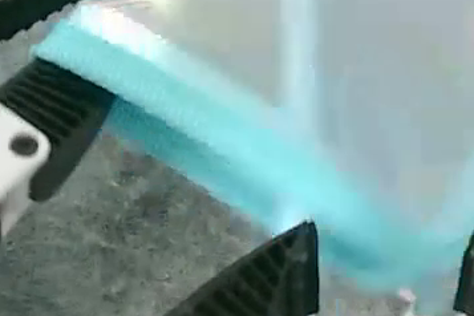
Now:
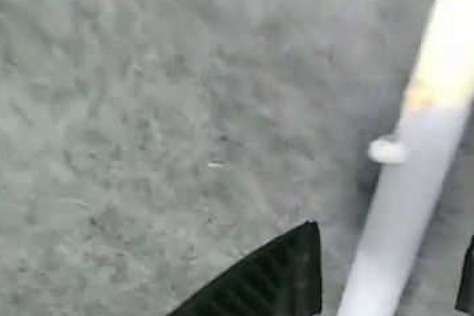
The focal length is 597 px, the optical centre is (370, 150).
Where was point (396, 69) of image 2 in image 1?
out of view
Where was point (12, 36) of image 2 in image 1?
out of view
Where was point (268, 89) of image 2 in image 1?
out of view
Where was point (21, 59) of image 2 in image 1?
out of view
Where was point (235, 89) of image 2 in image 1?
out of view
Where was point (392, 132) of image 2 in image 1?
out of view
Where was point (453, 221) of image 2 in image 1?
out of view
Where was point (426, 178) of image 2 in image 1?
out of view
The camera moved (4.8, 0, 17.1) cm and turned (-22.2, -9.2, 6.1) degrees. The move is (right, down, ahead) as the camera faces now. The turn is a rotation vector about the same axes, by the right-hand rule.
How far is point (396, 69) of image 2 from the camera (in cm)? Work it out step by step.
Match in image 1: out of view, so can't triangulate
Depth ≈ 11.4 cm
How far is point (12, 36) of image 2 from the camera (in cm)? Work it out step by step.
Match in image 1: out of view, so can't triangulate
Depth ≈ 11.5 cm
